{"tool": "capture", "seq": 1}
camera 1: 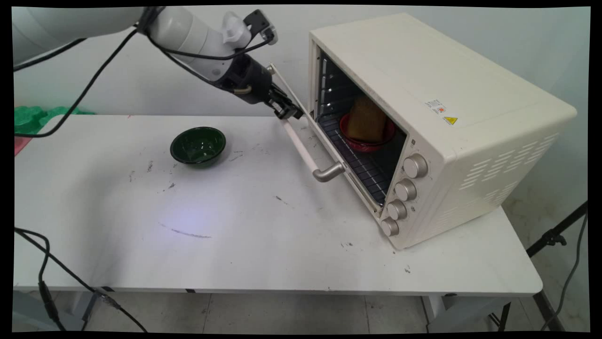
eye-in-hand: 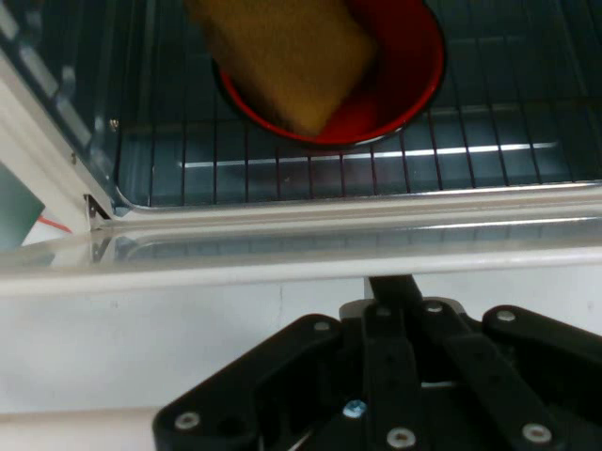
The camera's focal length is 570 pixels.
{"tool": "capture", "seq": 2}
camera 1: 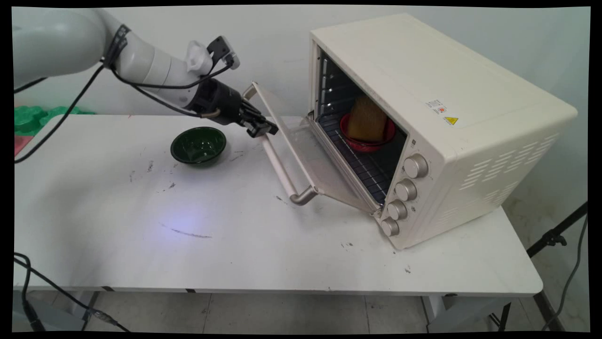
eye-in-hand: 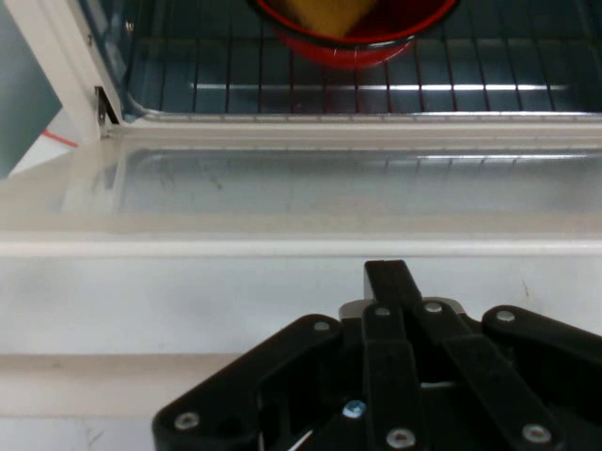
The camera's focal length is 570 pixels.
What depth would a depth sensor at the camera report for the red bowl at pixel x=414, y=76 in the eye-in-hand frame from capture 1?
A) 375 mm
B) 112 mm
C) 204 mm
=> A)
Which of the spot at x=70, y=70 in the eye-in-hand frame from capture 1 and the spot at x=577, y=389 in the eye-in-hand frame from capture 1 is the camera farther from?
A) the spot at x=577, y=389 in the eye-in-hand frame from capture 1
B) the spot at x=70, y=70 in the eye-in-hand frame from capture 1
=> B)
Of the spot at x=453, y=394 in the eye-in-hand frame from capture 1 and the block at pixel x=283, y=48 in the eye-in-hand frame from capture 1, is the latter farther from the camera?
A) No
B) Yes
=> B)
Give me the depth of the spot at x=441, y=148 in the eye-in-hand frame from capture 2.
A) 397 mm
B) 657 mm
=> A)
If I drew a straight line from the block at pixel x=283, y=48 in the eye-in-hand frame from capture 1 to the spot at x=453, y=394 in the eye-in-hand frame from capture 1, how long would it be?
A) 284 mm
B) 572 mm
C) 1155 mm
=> A)
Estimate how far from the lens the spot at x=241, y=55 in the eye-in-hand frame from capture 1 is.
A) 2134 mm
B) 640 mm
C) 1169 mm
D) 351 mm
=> D)
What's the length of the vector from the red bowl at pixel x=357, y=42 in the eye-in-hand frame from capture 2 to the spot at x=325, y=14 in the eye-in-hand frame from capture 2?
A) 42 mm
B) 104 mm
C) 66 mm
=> A)
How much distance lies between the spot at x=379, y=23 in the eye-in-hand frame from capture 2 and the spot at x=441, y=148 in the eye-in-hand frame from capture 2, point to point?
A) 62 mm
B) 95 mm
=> B)
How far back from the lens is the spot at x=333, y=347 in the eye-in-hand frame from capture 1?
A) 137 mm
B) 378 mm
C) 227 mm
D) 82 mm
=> A)
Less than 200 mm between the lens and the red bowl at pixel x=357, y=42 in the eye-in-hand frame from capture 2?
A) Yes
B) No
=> B)
